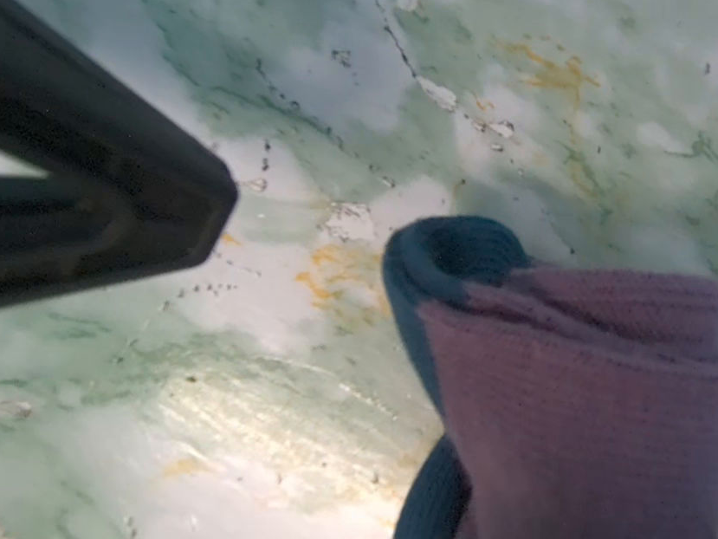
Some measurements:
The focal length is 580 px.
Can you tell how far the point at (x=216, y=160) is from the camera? 9.8 centimetres
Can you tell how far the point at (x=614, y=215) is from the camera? 13.0 centimetres
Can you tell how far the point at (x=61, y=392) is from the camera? 16.9 centimetres
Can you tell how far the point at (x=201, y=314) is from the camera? 15.9 centimetres
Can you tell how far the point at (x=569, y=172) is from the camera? 13.3 centimetres
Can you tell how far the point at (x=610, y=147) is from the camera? 13.0 centimetres
